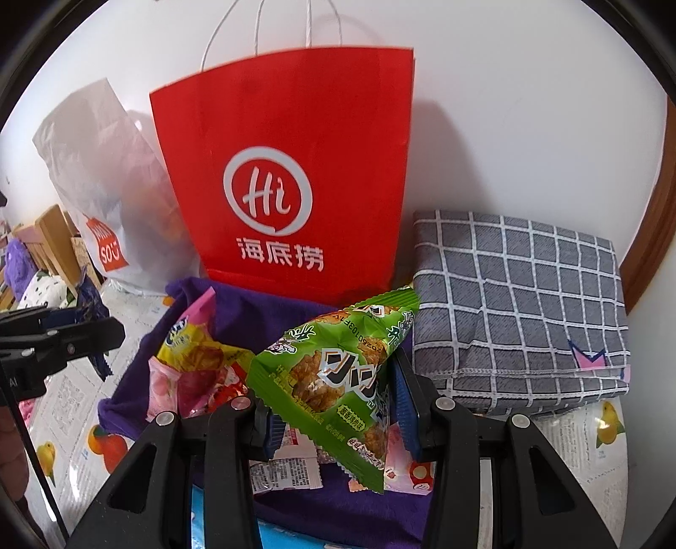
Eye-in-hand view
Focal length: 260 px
**What is the range offset of the folded grey checked cloth at pixel <519, 313> behind the green snack packet at pixel <330, 380>? In meters, please.**
0.149

**Compare the depth of pixel <288, 104> and pixel <177, 380>; which is closer to the camera?**
pixel <288, 104>

**camera to pixel <453, 95> distance pls
In meters, please.**
0.213

**Depth reading at pixel <500, 289>? In meters, please.**
0.248

